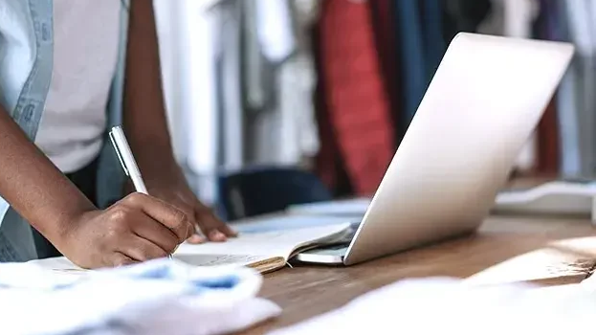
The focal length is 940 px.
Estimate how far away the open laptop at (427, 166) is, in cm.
85.4
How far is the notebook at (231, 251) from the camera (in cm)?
83.7
